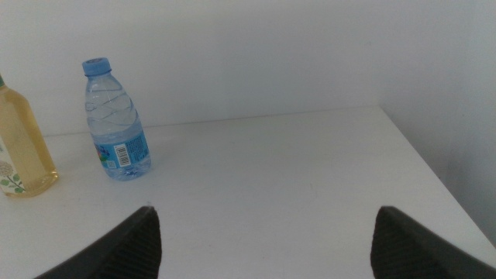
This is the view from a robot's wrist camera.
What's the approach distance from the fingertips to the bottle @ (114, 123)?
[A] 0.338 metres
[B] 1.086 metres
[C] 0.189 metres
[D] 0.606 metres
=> [A]
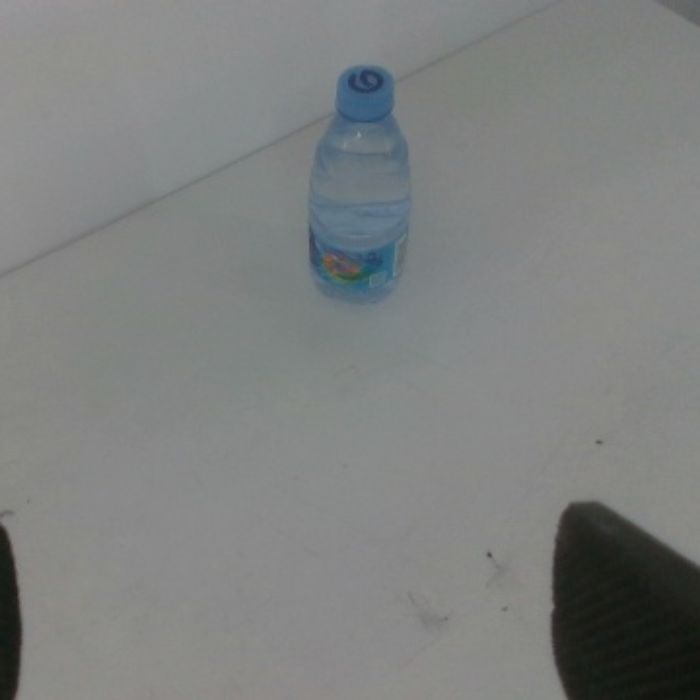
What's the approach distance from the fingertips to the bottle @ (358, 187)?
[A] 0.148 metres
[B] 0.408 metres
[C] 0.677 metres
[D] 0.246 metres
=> [B]
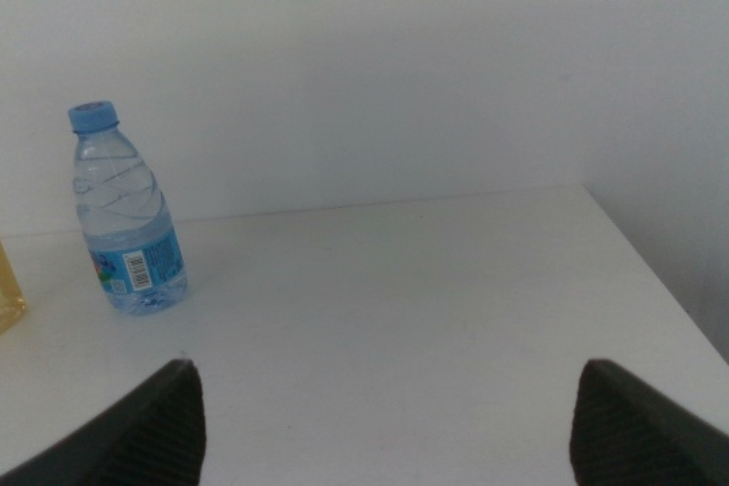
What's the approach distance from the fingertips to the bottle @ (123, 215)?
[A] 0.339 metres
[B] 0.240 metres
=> [A]
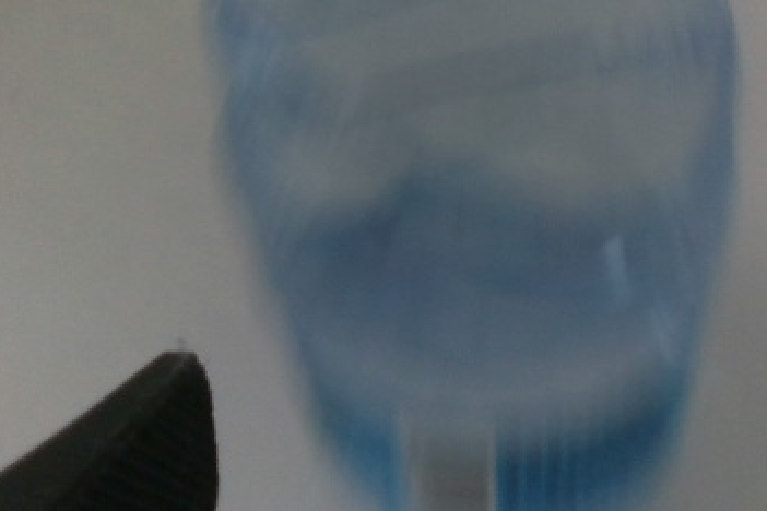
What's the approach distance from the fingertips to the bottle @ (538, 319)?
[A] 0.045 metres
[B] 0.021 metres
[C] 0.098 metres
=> [C]
